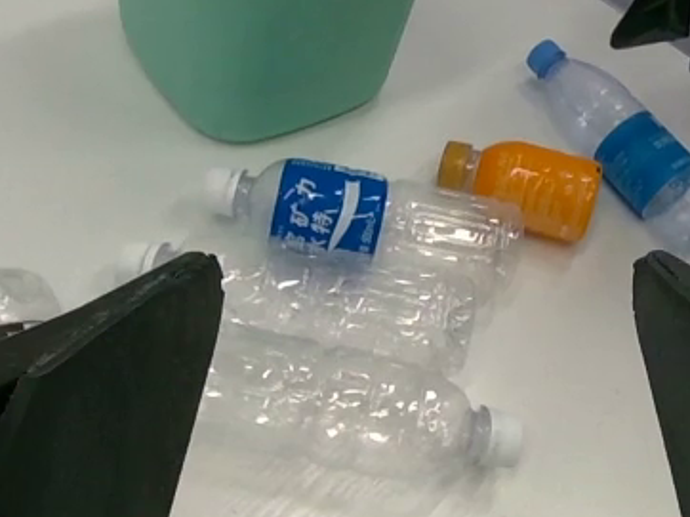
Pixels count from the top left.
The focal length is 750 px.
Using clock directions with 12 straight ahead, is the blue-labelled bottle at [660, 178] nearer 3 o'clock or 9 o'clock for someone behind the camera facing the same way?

3 o'clock

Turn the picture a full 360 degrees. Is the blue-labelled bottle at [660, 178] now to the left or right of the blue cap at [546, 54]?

right

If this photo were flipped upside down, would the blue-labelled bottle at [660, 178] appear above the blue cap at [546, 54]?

yes

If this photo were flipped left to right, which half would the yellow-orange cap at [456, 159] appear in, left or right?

left

